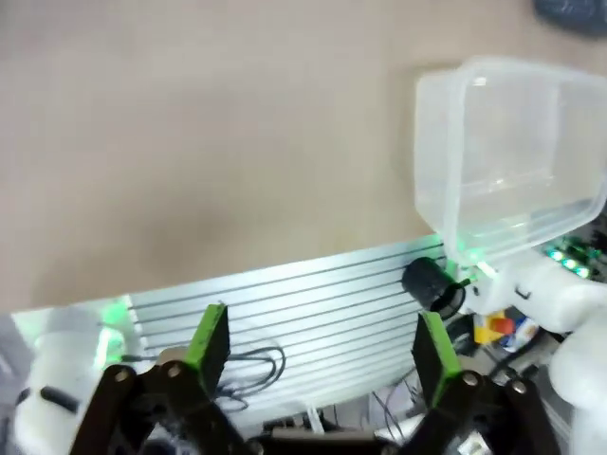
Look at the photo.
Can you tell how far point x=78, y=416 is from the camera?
33.2 centimetres.

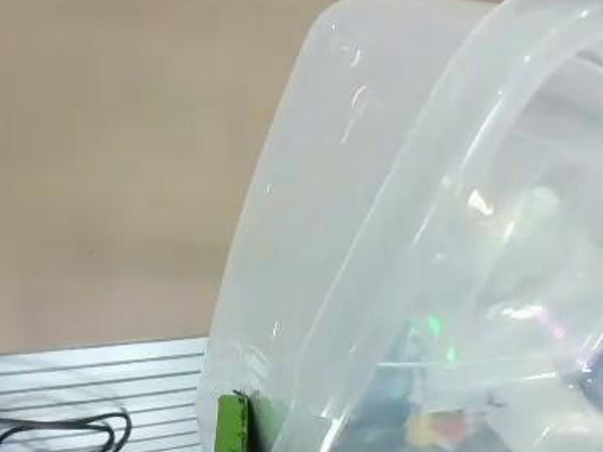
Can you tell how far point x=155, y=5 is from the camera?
27.6 centimetres.

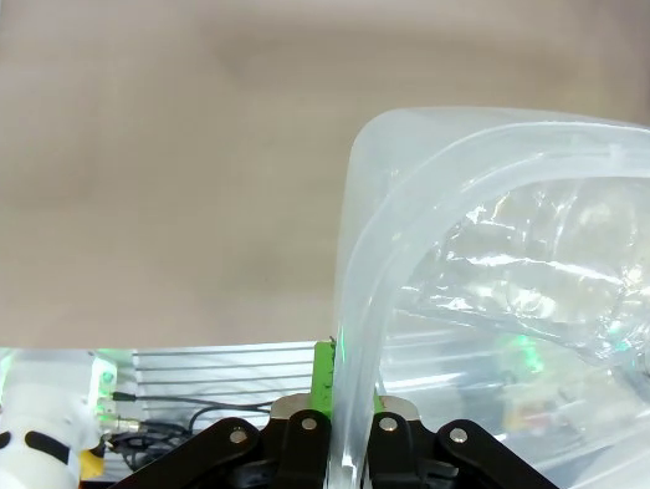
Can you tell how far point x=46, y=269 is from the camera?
34.5 centimetres.

